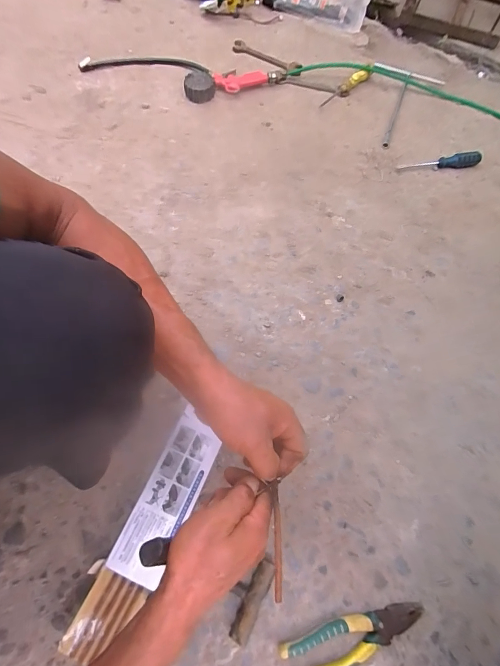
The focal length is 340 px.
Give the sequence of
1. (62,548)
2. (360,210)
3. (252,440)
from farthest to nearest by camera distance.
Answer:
1. (360,210)
2. (62,548)
3. (252,440)

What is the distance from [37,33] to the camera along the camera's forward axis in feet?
3.03

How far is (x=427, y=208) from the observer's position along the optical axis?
2.386 feet

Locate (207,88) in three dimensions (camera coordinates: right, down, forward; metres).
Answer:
(-0.104, -0.599, 0.829)

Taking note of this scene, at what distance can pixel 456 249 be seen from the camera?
27.36 inches

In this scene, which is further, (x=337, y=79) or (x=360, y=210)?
(x=337, y=79)

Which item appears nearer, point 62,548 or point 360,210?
point 62,548

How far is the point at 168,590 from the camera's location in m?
0.27

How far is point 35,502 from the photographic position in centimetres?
50.1

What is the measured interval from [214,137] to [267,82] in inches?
8.84

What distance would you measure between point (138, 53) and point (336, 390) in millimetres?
1088

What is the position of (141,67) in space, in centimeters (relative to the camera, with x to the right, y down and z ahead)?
(-28.4, -69.8, 89.2)

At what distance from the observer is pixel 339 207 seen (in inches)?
28.91

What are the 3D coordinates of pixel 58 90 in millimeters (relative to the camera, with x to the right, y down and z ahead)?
(-487, -616, 860)

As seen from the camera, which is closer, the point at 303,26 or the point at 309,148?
the point at 309,148

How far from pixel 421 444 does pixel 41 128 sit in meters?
1.05

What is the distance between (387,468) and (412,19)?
4.129ft

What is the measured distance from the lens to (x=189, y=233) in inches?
27.23

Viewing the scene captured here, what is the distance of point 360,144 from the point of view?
80.8 cm

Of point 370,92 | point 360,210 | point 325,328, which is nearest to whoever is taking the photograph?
point 325,328

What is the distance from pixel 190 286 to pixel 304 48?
0.83m

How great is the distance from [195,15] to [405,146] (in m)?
0.74

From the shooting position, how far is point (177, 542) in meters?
0.28
